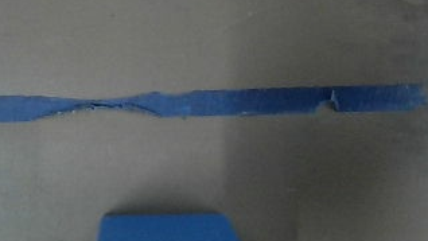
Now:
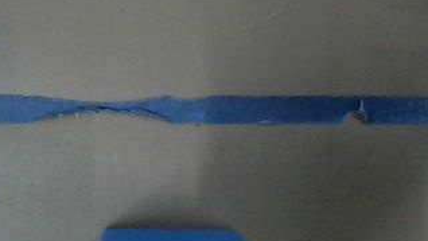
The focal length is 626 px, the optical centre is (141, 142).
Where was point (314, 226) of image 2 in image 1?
[294, 208]
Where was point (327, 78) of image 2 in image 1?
[301, 71]
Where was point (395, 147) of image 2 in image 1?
[365, 132]
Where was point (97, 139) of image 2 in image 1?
[93, 133]
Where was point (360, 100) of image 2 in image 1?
[331, 90]
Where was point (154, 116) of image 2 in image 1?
[144, 111]
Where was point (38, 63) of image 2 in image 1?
[37, 66]
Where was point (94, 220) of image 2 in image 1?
[93, 208]
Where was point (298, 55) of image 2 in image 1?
[273, 51]
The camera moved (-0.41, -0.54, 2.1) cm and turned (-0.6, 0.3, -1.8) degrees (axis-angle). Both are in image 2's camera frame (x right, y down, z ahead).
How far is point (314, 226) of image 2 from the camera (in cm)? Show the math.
In image 1: (294, 208)
Lens distortion: small
Without the rotation = (294, 208) rotated by (0.6, -0.3, 1.8) degrees = (288, 206)
Disparity in x = 288 - 314 = -26 px
Pixels from centre = 288 - 141 = 147 px
Depth = (focal length * move right - pixels from centre * move ahead) / disparity = (626 * (-0.41) - 147 * 2.1) / (-26) = (-256.66 - 308.7) / (-26) = -565.36 / (-26) = 21.7 cm
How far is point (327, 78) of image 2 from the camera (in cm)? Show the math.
In image 1: (301, 71)
Lens distortion: small
Without the rotation = (301, 71) rotated by (0.6, -0.3, 1.8) degrees = (300, 69)
Disparity in x = 300 - 327 = -27 px
Pixels from centre = 300 - 141 = 159 px
Depth = (focal length * move right - pixels from centre * move ahead) / disparity = (626 * (-0.41) - 159 * 2.1) / (-27) = (-256.66 - 333.9) / (-27) = -590.56 / (-27) = 21.9 cm
